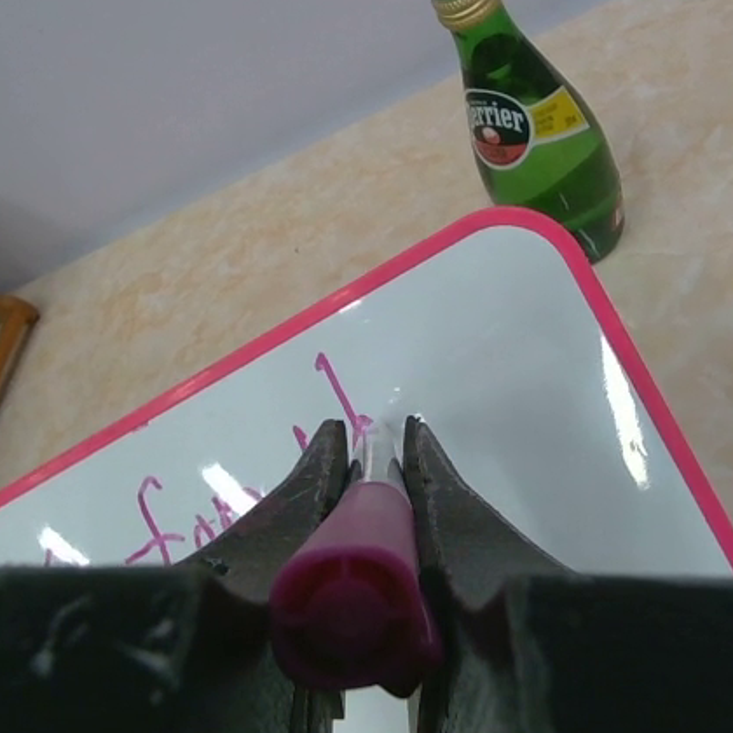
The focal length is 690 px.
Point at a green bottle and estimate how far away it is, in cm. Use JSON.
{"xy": [541, 149], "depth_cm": 33.0}
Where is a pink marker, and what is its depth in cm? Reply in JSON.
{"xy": [351, 616], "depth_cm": 6.6}
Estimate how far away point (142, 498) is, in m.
0.24
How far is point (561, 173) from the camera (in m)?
0.34
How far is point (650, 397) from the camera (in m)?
0.20
